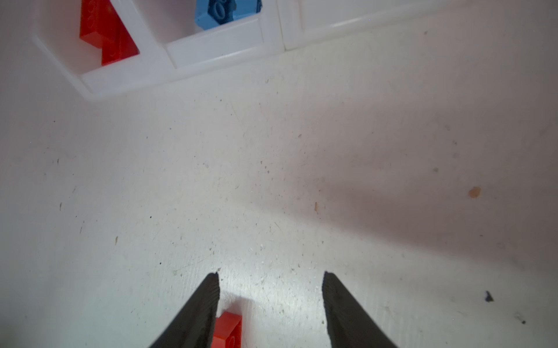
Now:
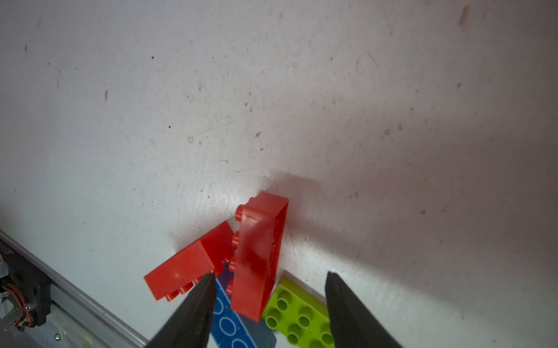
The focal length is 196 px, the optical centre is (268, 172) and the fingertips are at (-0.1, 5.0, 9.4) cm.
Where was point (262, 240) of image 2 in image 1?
out of view
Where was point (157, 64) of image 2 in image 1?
[153, 221]
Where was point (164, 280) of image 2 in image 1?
out of view
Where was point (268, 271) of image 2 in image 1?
out of view
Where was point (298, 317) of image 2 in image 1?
out of view
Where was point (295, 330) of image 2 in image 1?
out of view
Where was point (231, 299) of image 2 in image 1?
out of view
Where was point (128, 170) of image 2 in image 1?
[128, 296]
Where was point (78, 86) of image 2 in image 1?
[96, 232]
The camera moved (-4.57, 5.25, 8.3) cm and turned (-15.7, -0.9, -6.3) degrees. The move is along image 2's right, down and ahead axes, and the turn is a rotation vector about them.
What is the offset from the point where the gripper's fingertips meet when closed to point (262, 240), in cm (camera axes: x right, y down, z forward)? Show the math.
Match in image 1: out of view, so can't triangulate
Depth by eye ≈ 10.5 cm
Right of the camera ≈ -0.3 cm
Down from the camera ≈ 3.4 cm
Offset = (right, down, depth) − fingertips = (-0.3, 3.4, 10.5) − (-0.1, 5.0, 9.4) = (-0.2, -1.6, 1.1) cm
Would closing now pinch that exact spot? no
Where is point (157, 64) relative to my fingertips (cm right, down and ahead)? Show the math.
Match in image 1: (153, 221)
Lens distortion: small, but non-square pixels can throw off triangulation
Depth by eye ≈ 14.9 cm
Right of the camera ≈ -8.4 cm
Down from the camera ≈ -7.7 cm
Offset = (right, down, depth) − fingertips = (-8.4, -7.7, 14.9) − (-0.1, 5.0, 9.4) = (-8.3, -12.7, 5.5) cm
Would closing now pinch that exact spot? no
